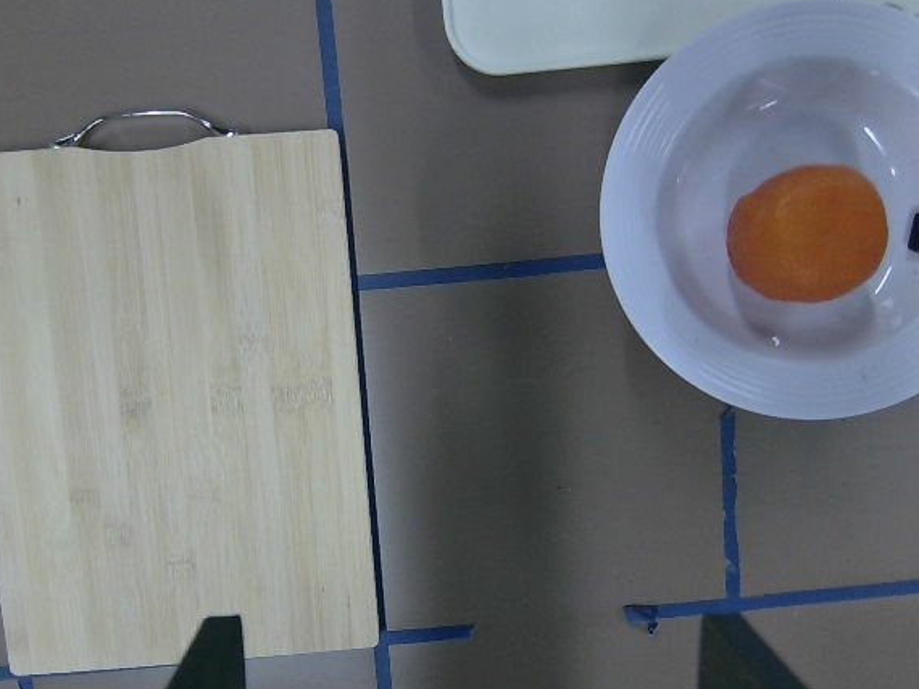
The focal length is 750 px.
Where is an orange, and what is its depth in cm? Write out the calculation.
Pixel: (806, 241)
Edge pixels: (807, 165), (807, 300)
Size in the image = 300 − 165 = 135 px
Real size ≈ 7.2 cm
Depth = focal length × real size ÷ size in the image = 750 × 7.2 ÷ 135 = 40.0 cm
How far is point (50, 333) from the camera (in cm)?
46.6
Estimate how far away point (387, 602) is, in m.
0.50
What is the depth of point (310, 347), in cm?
47.1
